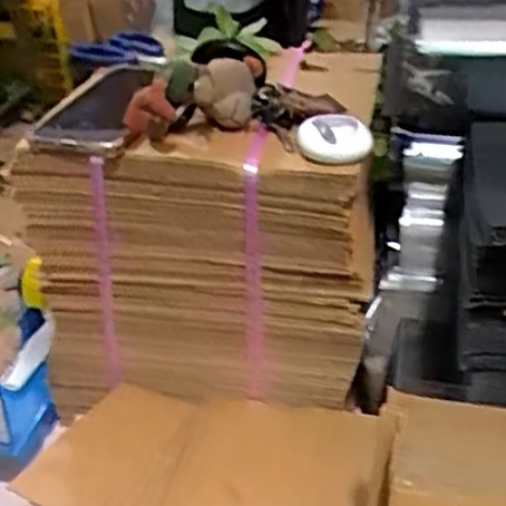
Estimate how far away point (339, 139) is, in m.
0.59
